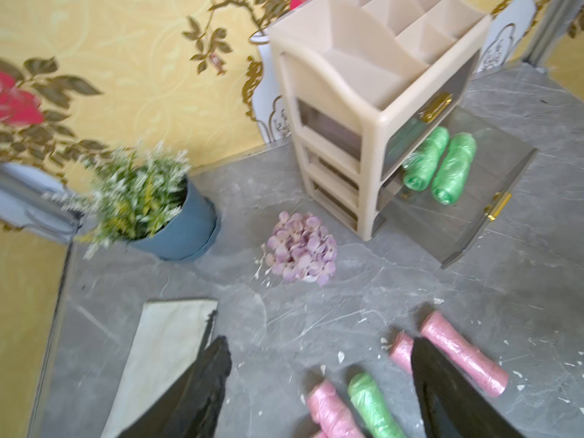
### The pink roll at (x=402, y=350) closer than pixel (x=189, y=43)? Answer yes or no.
yes

